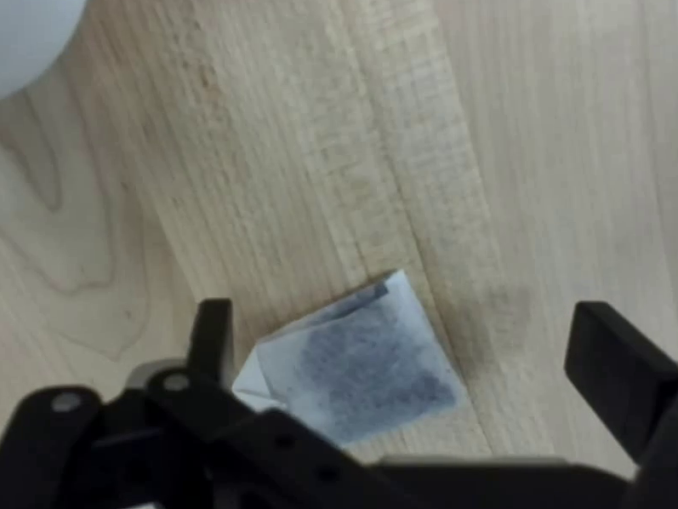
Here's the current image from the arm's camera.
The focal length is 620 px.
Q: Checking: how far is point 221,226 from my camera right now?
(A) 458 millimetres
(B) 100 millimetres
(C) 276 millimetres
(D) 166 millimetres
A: D
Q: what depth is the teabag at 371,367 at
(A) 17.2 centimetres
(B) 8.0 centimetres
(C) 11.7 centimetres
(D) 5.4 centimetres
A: A
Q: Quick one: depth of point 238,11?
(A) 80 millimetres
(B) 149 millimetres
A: B
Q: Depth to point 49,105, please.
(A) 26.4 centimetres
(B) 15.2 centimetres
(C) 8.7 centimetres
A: B
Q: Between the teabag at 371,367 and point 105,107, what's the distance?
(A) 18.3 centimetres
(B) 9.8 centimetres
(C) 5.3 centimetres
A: B
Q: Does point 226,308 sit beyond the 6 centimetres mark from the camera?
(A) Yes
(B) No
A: A
